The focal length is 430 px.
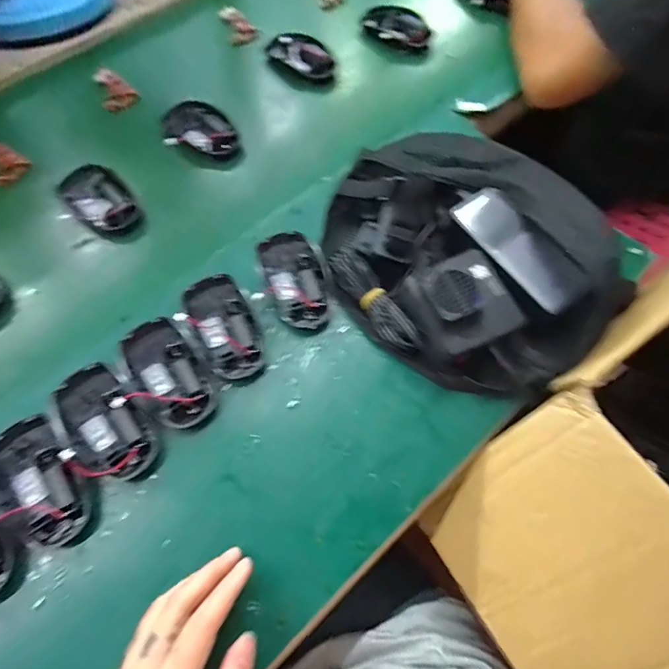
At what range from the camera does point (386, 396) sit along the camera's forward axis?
0.380 metres

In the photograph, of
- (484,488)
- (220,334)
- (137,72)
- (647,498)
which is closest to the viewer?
(647,498)

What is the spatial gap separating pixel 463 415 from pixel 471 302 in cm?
9.8

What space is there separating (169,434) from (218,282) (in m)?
0.147

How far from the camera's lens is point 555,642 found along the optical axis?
0.325m

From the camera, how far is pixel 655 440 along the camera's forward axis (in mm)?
466

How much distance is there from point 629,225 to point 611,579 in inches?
27.53

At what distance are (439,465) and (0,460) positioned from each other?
1.143 feet

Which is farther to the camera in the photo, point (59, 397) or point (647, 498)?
point (59, 397)

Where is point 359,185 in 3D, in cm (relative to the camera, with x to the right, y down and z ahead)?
(2.5, -14.8, 42.9)

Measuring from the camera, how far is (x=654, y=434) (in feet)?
1.533

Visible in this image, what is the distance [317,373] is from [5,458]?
0.847 feet

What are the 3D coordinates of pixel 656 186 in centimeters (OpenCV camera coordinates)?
(54.9, -25.3, 73.6)

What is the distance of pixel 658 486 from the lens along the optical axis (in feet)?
0.950

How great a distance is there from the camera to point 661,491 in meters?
0.288

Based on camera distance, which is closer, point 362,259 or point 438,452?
point 438,452

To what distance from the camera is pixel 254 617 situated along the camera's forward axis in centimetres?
30.4

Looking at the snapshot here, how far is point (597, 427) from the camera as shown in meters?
0.310

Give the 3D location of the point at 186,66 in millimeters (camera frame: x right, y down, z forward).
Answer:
(-216, -390, 631)

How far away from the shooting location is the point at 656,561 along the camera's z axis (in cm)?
28.9

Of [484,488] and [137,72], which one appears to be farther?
[137,72]

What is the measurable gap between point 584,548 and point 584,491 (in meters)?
0.042

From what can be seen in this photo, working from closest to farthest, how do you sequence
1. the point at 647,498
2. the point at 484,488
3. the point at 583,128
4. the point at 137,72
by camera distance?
1. the point at 647,498
2. the point at 484,488
3. the point at 137,72
4. the point at 583,128
